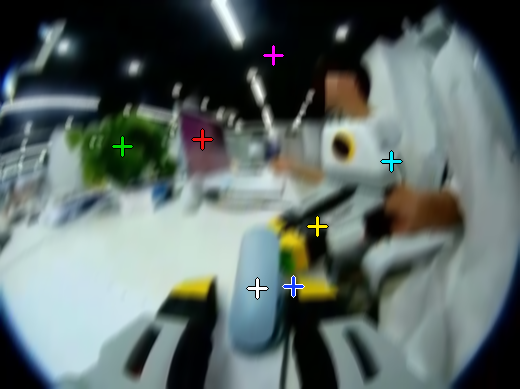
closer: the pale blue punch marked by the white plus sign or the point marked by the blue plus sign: The pale blue punch marked by the white plus sign
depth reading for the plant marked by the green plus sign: 29.1 cm
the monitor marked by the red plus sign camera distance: 52.5 cm
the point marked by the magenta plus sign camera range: 245.4 cm
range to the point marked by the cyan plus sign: 11.3 cm
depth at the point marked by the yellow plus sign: 11.8 cm
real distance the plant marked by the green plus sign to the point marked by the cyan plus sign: 47.2 cm
